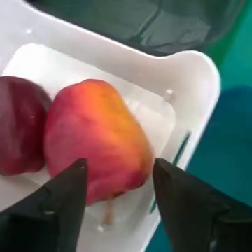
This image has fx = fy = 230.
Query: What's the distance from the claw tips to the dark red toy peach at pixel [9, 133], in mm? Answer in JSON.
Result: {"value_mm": 93}
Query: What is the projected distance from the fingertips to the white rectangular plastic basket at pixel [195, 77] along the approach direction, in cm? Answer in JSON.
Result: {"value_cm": 4.5}
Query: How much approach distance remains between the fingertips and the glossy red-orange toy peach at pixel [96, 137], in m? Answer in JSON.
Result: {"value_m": 0.029}
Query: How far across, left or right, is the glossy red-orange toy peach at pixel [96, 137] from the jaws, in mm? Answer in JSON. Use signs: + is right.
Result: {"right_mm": -13}
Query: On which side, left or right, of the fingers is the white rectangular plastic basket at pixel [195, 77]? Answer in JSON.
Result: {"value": "right"}
